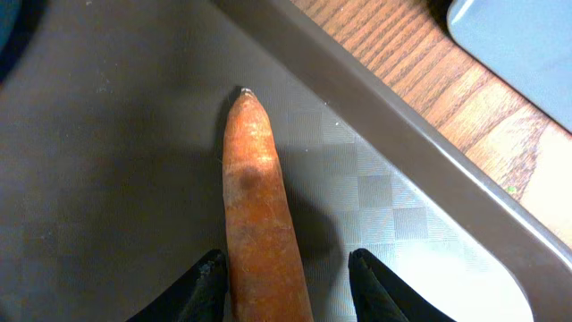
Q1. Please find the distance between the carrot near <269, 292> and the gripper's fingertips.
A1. roughly 14 millimeters

